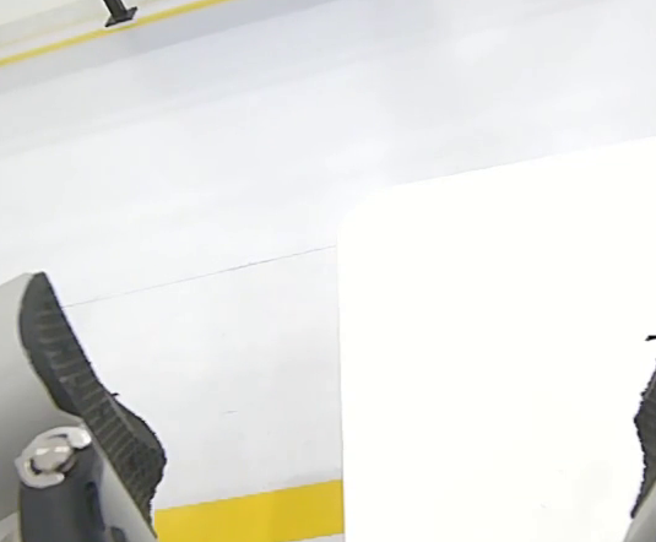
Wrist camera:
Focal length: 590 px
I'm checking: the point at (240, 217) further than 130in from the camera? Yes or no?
no
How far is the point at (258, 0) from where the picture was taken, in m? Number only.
2.560
